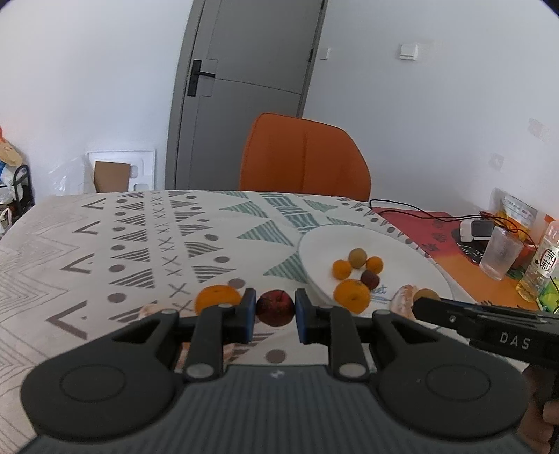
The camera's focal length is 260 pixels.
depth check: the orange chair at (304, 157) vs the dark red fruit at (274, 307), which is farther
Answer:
It's the orange chair.
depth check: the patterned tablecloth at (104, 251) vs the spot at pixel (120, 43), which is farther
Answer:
It's the spot at pixel (120, 43).
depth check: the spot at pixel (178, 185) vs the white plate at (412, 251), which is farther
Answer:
It's the spot at pixel (178, 185).
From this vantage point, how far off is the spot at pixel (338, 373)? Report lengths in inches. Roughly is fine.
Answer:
About 2 in from the camera.
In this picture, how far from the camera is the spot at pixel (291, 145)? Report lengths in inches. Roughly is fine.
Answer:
30 in, roughly.
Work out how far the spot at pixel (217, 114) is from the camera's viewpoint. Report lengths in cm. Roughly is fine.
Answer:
Estimated at 145 cm.
